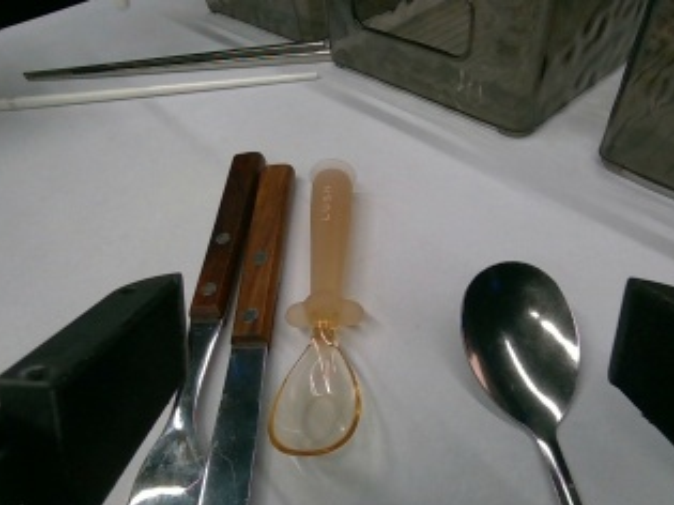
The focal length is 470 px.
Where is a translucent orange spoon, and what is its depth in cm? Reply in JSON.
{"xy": [315, 416], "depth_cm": 14.2}
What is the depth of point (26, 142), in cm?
29.4
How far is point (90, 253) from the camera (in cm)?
21.2
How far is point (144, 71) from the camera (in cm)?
34.0
